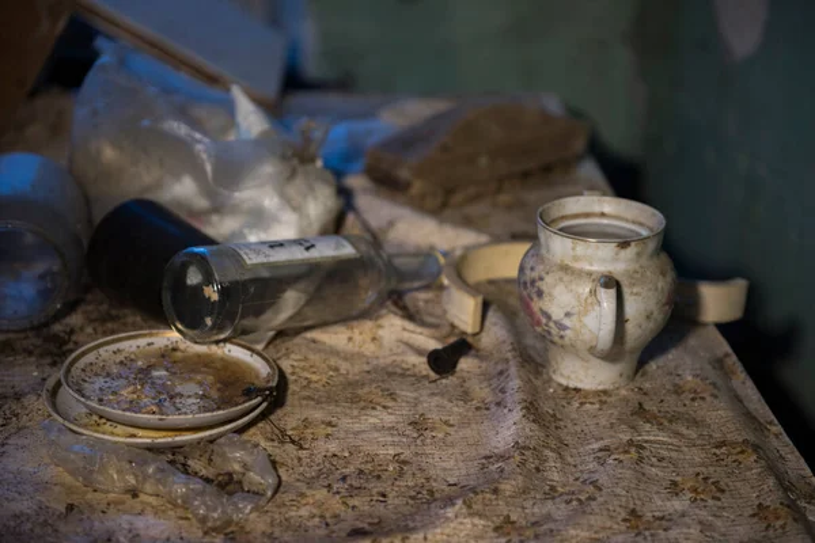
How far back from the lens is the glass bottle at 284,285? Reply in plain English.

94.6 cm, roughly.

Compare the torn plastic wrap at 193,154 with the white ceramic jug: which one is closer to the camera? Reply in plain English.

The white ceramic jug.

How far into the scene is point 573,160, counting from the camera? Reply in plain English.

Somewhere near 137.8 cm.

